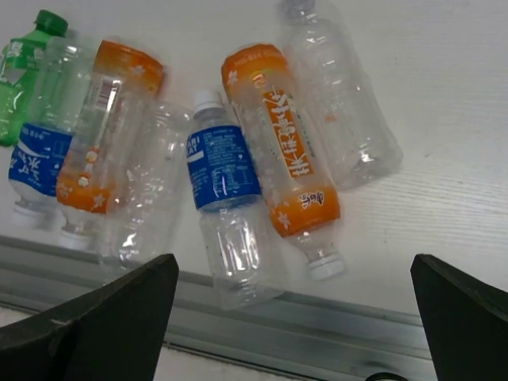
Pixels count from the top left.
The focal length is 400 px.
If this photo were rotated 180 degrees, which side of the green bottle at <2, 118> would the blue-labelled bottle at <244, 258> be on: right or left?
left
A point further along the ray from the blue-labelled bottle at <244, 258> past the green bottle at <2, 118> lies on which side of the green bottle at <2, 118>, left or right?
left
